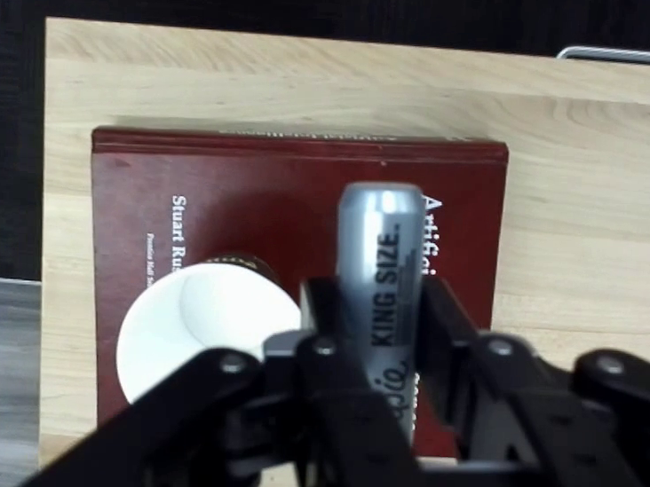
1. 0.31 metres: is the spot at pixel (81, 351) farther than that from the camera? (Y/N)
Y
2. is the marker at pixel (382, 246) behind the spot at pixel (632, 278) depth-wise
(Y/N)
N
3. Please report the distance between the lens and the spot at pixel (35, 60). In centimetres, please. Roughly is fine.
roughly 122 centimetres
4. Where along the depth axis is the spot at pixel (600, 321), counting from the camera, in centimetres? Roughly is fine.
roughly 45 centimetres
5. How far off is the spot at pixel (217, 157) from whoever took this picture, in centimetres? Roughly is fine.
roughly 38 centimetres
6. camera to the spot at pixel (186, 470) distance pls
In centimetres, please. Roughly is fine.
roughly 10 centimetres
